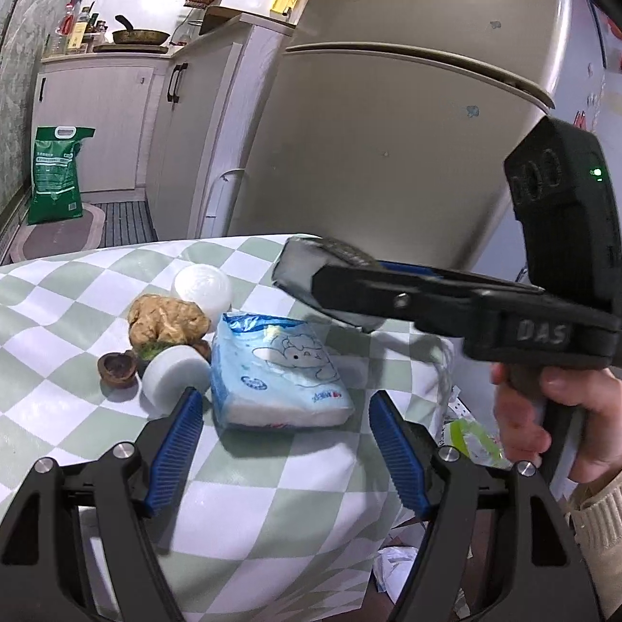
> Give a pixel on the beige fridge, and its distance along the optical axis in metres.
column 383, row 134, 0.224 m
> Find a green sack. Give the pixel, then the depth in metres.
column 55, row 175, 0.811 m
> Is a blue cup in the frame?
No.
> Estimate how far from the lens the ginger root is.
~0.145 m.
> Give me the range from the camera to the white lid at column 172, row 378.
~0.110 m.
